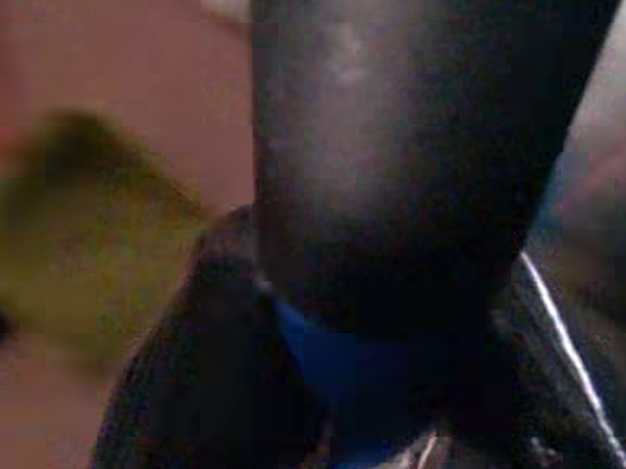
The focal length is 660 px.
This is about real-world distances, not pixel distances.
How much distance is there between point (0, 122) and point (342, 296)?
951mm

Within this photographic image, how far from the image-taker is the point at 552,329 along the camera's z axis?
68 millimetres

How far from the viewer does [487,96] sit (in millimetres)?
61

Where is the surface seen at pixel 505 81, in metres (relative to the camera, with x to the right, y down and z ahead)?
(0.018, -0.014, 0.060)

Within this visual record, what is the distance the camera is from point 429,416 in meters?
0.07

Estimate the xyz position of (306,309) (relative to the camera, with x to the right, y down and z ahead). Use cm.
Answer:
(-0.1, 0.7, 6.3)

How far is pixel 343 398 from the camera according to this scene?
6.9 centimetres

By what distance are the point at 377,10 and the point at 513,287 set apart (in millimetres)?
32

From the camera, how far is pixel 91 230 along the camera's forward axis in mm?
854

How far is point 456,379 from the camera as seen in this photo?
0.231 ft

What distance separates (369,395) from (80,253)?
0.84 meters

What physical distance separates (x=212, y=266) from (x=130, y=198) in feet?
2.73

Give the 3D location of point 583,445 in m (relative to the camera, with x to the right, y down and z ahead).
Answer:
(0.025, 0.019, 0.061)

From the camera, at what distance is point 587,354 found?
2.62 inches

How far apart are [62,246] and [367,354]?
848mm

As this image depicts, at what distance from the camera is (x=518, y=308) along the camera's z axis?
0.07 m

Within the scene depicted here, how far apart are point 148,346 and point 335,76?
31 millimetres

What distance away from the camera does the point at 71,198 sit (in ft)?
2.80
